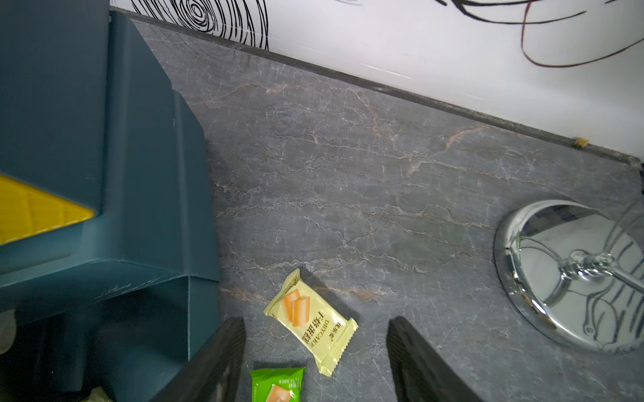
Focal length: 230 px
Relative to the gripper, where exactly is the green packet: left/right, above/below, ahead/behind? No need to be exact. Left 1 inch / down 6 inches / forward 2 inches.
